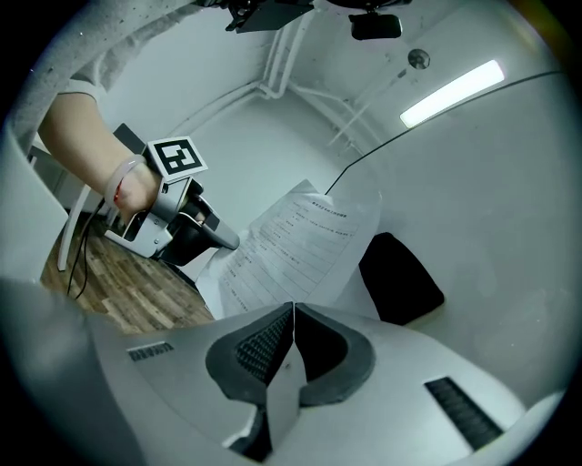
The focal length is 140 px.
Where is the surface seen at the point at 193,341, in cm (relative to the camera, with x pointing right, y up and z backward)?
(-4.4, -5.0, -4.4)

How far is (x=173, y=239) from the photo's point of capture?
0.476 ft

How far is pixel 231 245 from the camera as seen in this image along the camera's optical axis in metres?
0.191

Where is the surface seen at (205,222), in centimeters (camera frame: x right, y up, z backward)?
(-10.9, 1.1, -15.8)

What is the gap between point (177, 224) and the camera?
142 mm

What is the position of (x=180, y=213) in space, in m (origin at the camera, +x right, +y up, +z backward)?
(-0.131, 0.021, -0.136)

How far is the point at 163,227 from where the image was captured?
120 millimetres

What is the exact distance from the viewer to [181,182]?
127 millimetres

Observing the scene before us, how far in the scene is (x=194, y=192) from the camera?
150mm

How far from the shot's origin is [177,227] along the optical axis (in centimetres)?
14.4

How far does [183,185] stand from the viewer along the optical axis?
5.06 inches

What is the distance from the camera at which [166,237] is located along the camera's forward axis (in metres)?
0.122
